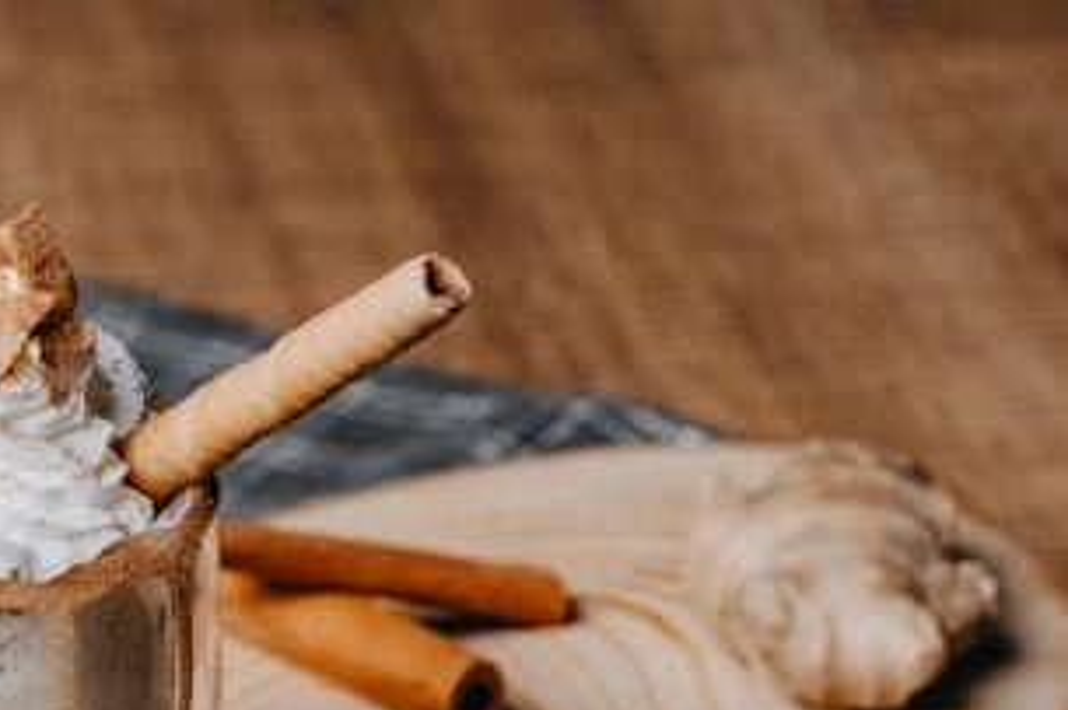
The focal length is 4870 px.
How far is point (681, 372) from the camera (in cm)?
111.7
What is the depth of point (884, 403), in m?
1.107
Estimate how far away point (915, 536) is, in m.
0.887
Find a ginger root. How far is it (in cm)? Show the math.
Position in the image: (842, 578)
Opposite edges: (698, 533), (989, 624)
Size in the image = sqrt((989 - 698)^2 + (624 - 533)^2) = 305 px
Actual size ≈ 5.5 cm
Depth = focal length * actual size / size in the image = 4870 * 5.5 / 305 = 87.8 cm
